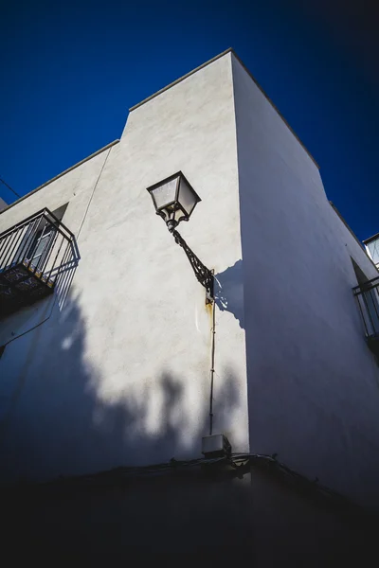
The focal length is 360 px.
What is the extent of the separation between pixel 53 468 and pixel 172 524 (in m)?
1.74

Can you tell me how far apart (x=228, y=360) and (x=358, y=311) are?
515cm

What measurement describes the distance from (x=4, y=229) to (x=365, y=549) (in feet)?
34.7

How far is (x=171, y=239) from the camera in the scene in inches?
205

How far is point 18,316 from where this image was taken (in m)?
6.32

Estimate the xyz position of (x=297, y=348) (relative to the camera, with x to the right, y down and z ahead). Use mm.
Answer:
(1286, 776, 4320)

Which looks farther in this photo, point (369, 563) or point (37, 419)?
point (37, 419)

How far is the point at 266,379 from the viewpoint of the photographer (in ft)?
11.5

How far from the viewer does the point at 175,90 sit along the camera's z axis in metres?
9.08

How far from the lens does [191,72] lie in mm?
9008

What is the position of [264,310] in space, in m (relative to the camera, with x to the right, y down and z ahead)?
(0.85, 0.30, 4.07)

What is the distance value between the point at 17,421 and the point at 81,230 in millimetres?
3824

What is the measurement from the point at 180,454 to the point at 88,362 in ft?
6.34

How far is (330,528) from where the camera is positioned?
326 centimetres

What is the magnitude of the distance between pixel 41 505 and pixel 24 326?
3.06 meters

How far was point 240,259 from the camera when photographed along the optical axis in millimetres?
4172

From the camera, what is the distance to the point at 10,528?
366 centimetres

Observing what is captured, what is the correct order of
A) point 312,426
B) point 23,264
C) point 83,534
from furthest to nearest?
1. point 23,264
2. point 312,426
3. point 83,534

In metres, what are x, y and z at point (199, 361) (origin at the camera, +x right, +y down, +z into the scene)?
(0.10, 0.78, 3.67)

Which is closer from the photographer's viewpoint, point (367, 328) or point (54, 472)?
point (54, 472)

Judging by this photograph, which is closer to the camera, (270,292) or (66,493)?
(66,493)

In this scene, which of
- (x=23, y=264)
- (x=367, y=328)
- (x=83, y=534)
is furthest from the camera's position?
(x=367, y=328)

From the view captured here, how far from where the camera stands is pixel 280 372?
378cm
